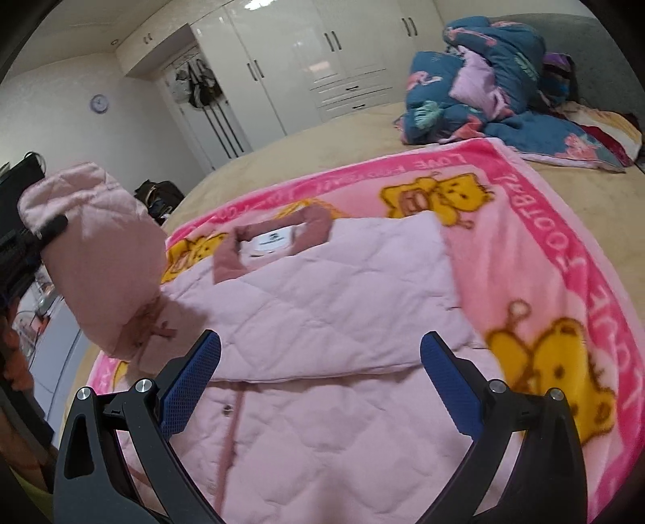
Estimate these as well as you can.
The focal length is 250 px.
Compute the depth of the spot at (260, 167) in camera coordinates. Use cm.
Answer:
108.1
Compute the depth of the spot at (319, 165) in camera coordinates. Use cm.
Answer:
79.3
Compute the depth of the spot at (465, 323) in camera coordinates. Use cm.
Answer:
20.3
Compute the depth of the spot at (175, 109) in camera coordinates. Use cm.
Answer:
243.0
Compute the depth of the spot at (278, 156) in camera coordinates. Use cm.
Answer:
111.9
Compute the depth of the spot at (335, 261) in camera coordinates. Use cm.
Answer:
30.1
